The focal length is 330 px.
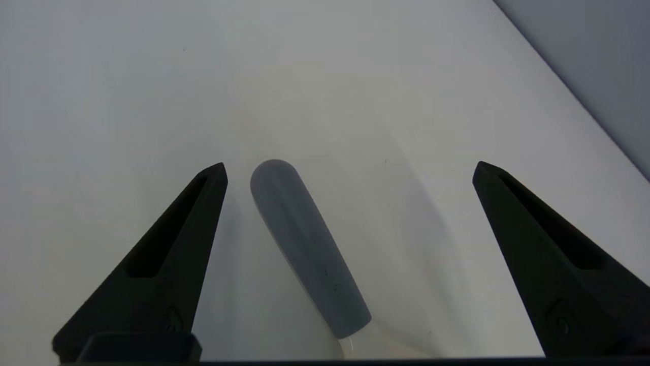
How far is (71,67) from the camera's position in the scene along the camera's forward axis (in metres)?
0.185

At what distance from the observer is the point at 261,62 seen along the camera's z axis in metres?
0.197

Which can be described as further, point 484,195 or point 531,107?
point 531,107

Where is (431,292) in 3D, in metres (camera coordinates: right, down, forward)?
(0.050, 0.052, 0.161)

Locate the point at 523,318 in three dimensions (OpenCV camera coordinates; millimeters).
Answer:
(96, 65, 161)

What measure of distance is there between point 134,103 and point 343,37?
0.130 meters

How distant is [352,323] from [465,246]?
71 millimetres

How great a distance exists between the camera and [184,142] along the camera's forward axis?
176 mm

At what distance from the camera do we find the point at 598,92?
189 millimetres

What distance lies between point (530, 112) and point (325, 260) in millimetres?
158

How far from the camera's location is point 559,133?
198 mm

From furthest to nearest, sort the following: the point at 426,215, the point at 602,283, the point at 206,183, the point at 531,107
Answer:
the point at 531,107 > the point at 426,215 > the point at 206,183 > the point at 602,283

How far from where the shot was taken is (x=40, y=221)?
156mm

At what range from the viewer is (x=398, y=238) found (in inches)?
6.64

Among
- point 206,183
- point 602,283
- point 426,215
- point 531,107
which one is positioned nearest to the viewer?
point 602,283

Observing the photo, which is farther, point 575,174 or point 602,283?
point 575,174

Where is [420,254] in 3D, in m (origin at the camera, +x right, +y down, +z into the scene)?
(0.046, 0.034, 0.167)

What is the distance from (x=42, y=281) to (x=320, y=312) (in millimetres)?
128

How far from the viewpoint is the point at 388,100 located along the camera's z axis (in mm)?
196

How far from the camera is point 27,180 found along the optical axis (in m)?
0.162

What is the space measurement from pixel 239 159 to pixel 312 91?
0.059 metres

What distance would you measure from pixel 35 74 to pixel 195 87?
0.288ft

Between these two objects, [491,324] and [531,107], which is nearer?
[491,324]
